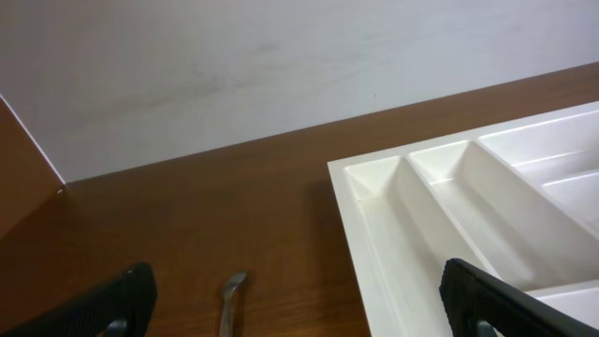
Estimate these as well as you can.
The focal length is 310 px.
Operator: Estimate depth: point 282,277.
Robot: 12.3 inches
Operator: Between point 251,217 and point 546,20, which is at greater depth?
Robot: point 546,20
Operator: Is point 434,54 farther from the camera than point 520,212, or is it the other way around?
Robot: point 434,54
